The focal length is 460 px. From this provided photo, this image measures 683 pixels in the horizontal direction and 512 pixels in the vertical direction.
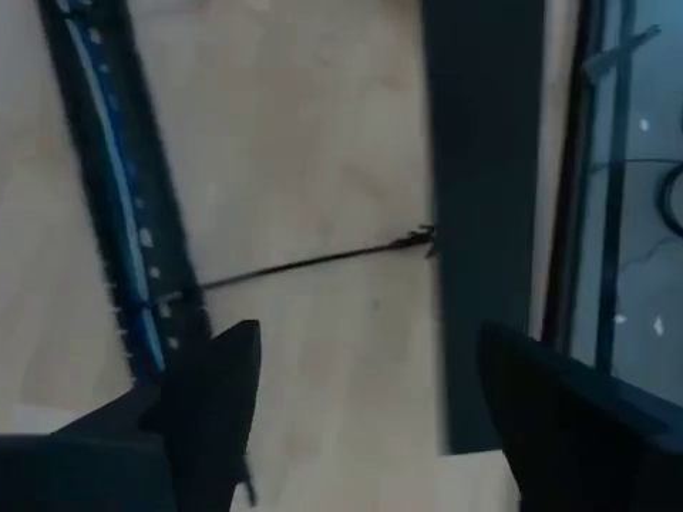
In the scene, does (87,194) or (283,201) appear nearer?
(87,194)

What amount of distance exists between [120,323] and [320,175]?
182 millimetres

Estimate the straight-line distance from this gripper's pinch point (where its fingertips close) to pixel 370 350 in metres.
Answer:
0.257

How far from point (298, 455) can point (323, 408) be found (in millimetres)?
37

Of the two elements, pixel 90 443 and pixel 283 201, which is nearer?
pixel 90 443

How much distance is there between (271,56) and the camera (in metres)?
0.364

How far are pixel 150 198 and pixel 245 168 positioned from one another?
0.237 ft

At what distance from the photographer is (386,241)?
376 mm

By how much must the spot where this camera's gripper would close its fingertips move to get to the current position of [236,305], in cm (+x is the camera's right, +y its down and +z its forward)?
(-8.2, 1.6, 22.1)

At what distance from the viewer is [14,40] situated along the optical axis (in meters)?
0.303

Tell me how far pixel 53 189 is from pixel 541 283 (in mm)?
398

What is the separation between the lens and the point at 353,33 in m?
0.391

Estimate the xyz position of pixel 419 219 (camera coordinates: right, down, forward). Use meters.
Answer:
(0.065, -0.030, 0.389)

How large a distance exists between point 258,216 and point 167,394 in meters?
0.284

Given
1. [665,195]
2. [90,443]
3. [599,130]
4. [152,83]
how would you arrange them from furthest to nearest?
[665,195] > [599,130] > [152,83] > [90,443]

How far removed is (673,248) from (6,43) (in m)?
1.976

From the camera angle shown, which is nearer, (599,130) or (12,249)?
(12,249)

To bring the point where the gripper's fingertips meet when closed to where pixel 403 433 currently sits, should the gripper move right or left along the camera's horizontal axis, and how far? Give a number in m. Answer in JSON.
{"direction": "right", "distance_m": 0.041}

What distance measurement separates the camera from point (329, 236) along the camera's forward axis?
36.1 centimetres

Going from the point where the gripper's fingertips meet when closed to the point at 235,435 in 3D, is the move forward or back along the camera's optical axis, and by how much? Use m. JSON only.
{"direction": "back", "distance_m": 0.024}

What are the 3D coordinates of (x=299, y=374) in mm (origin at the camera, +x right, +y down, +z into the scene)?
(-31, 88, 339)

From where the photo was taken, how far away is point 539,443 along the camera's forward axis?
0.257ft

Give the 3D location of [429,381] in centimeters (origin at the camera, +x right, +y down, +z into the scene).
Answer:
(7.0, 10.1, 37.2)

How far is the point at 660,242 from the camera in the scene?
5.453 ft

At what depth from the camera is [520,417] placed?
0.085m

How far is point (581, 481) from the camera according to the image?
0.225 ft

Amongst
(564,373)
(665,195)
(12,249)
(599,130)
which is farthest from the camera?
(665,195)
